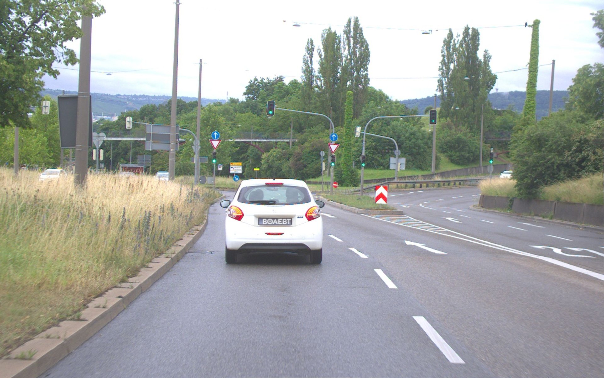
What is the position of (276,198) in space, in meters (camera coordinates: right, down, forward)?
(-0.39, 0.21, 17.50)

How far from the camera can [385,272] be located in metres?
17.6

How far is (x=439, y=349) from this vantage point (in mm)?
9667

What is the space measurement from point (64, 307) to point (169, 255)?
7546 millimetres

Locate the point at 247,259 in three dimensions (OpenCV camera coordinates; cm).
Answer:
(-85, 120, 1754)

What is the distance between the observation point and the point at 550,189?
5336cm

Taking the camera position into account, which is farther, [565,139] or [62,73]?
[565,139]

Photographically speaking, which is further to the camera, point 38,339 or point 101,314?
point 101,314

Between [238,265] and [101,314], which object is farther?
[238,265]

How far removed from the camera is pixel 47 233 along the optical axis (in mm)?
16968

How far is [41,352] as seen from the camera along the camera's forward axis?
854cm

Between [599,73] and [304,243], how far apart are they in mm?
24290

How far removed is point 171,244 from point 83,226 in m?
1.78

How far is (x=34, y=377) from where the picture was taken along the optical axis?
7564mm

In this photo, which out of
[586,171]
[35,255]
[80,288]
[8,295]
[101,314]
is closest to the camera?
[101,314]

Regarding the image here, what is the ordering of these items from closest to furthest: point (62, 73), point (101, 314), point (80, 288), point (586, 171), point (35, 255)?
point (101, 314)
point (80, 288)
point (35, 255)
point (62, 73)
point (586, 171)

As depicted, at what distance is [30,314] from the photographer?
10.3 metres

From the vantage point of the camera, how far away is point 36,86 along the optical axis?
24318mm

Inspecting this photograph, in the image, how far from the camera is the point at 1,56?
77.0 feet

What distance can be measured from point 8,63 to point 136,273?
35.3 ft

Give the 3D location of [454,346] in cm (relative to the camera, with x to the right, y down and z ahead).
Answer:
(142, 147, 991)

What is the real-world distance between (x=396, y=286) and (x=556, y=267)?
16.8 feet

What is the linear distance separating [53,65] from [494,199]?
47609 mm
